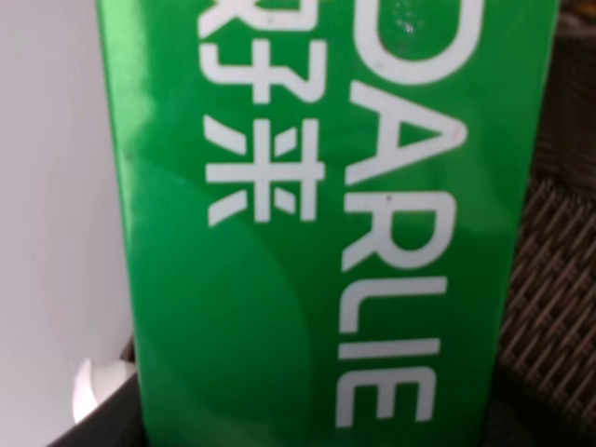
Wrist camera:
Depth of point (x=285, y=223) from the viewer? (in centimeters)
7.0 cm
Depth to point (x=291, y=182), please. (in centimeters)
6.8 cm
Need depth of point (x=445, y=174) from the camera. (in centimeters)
7.0 cm
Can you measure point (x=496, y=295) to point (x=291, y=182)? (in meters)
0.032 m
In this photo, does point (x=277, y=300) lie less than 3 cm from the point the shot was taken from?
nope
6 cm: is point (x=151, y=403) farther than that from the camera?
yep
